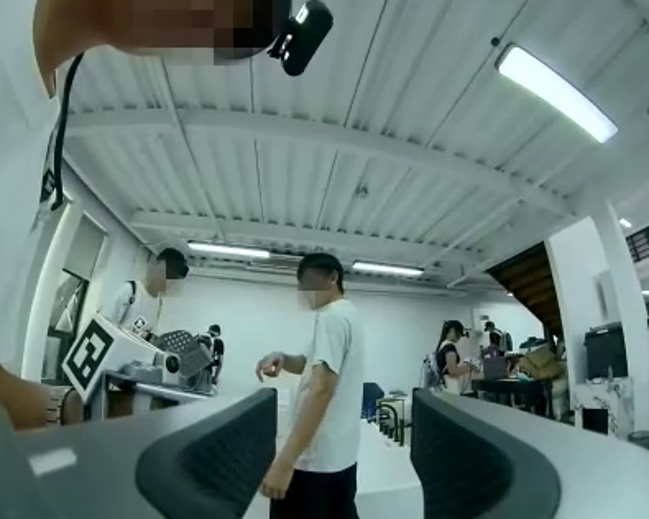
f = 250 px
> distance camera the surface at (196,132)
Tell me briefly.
About 6.0 ft from the camera.
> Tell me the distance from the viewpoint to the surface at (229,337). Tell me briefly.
Depth: 14.0 ft.
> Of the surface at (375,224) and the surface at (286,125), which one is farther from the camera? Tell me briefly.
Probably the surface at (375,224).
